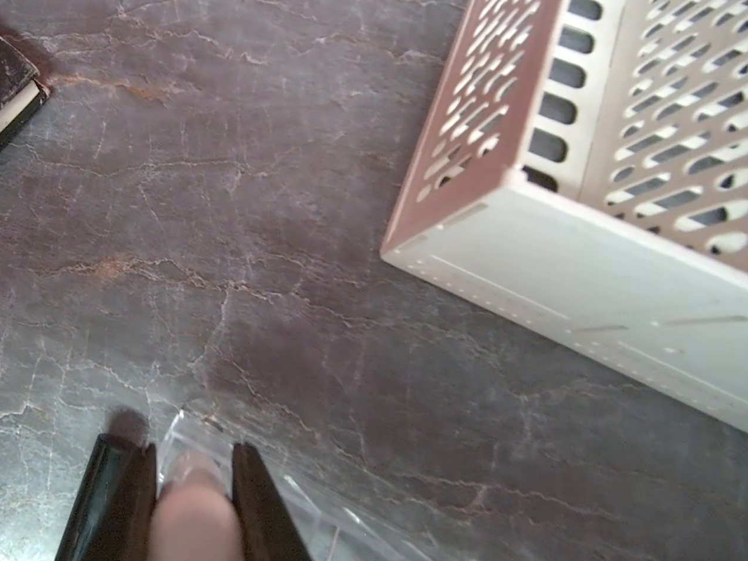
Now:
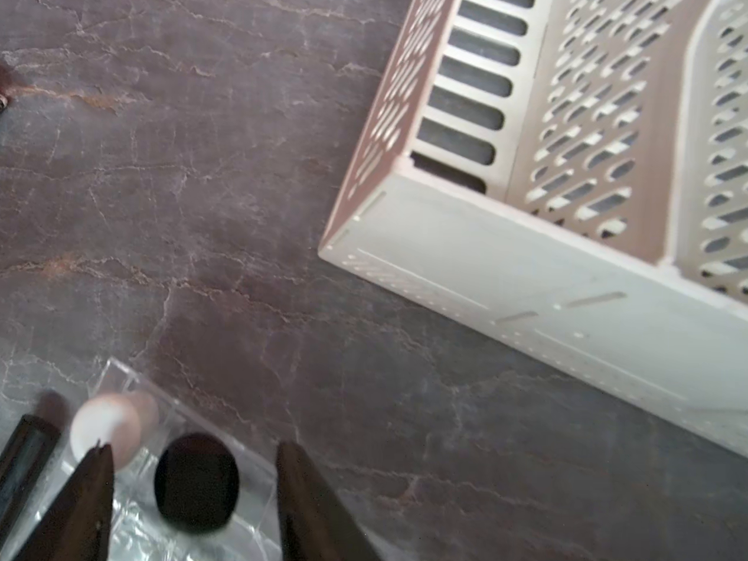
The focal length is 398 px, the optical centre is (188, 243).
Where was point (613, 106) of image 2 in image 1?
[720, 107]
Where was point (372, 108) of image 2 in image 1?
[436, 100]
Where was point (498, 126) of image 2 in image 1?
[570, 119]
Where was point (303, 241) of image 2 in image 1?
[364, 242]
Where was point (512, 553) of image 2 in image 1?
out of view
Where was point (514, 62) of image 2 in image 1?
[588, 49]
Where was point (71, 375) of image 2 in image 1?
[129, 380]
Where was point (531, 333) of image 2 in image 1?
[612, 344]
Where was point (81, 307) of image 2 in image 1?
[137, 311]
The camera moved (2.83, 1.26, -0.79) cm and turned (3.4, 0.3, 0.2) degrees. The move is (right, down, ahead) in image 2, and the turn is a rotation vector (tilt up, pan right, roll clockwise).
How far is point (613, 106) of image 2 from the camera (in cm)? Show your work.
Same point in image 1: (720, 107)
Lens distortion: small, but non-square pixels can throw off triangulation
Depth ≈ 17.0 cm
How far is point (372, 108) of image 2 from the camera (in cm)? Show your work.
Same point in image 1: (436, 100)
Lens distortion: small, but non-square pixels can throw off triangulation
Depth ≈ 23.8 cm
